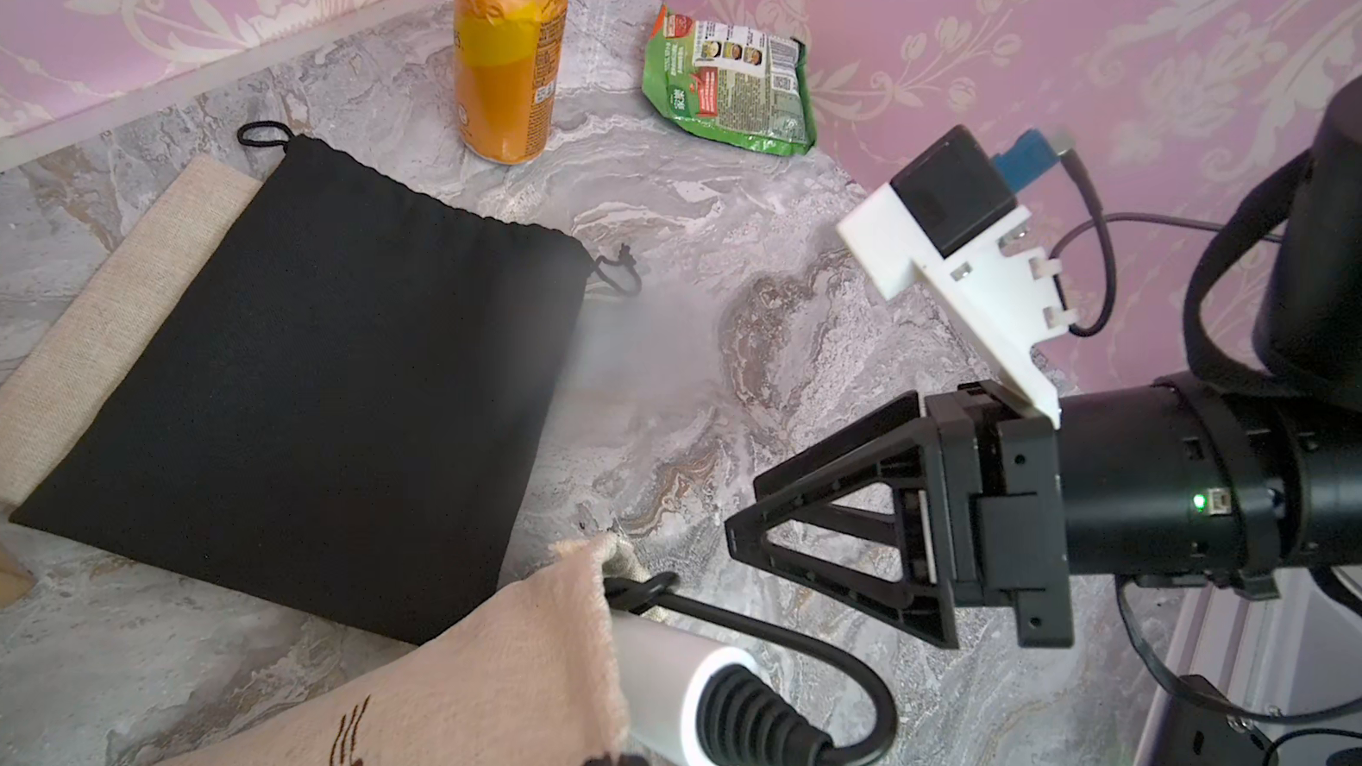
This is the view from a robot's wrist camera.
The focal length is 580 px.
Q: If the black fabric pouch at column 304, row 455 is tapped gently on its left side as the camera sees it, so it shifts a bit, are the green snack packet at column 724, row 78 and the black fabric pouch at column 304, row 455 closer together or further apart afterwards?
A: closer together
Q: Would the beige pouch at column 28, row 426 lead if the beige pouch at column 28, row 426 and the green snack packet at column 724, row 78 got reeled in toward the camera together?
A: yes
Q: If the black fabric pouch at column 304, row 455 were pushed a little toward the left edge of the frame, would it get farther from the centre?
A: yes
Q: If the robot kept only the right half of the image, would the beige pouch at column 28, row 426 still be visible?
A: no
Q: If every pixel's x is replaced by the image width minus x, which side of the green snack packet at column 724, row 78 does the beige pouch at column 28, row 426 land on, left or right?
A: right
